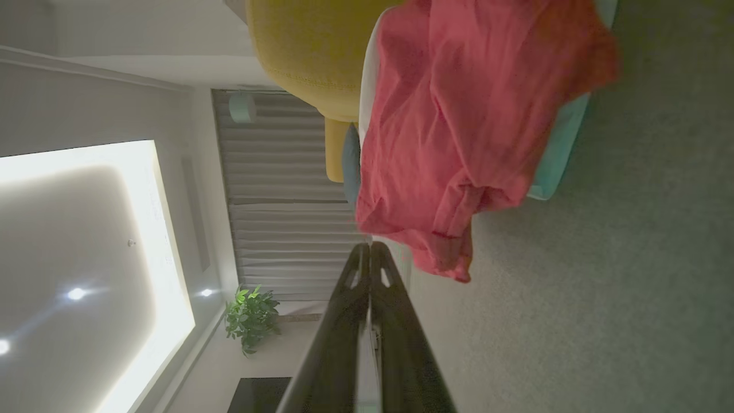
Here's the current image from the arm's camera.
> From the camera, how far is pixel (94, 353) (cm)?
218 cm.
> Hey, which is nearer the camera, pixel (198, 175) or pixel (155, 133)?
Pixel (155, 133).
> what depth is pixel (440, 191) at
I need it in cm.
14 cm.
